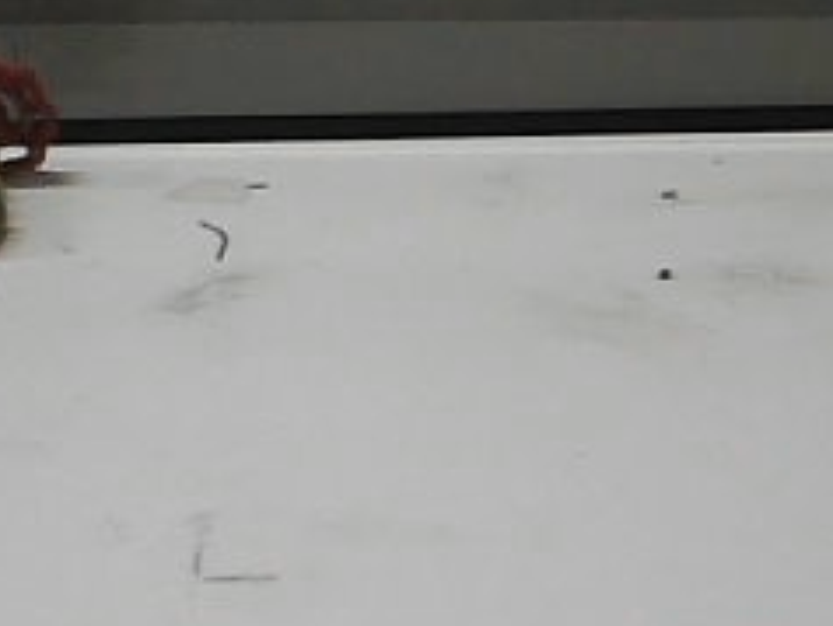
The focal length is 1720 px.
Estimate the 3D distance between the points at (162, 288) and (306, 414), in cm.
9.9
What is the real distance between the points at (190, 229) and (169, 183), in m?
0.045
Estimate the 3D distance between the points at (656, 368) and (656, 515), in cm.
7.7
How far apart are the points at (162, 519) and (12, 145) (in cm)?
23.8
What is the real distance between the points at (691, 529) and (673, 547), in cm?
0.9
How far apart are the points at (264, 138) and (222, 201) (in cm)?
5.8
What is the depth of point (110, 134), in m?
0.663
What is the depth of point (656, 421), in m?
0.468
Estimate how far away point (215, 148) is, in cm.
65.1
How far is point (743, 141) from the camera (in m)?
0.655
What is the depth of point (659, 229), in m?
0.586
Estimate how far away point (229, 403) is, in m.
0.480
